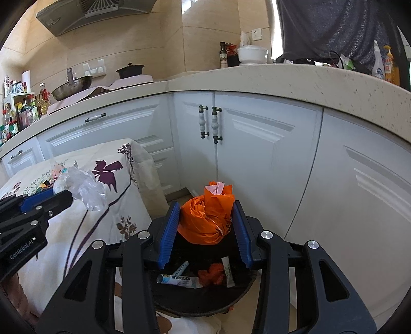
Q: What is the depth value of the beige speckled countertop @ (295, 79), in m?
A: 0.195 m.
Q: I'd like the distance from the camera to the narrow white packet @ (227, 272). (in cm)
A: 35.3 cm.
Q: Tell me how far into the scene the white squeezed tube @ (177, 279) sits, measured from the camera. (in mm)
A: 327 mm.
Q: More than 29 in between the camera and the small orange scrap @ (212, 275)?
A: No.
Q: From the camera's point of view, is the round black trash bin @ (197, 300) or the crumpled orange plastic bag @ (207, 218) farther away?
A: The round black trash bin.
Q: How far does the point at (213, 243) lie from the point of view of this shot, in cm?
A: 10.8 cm.
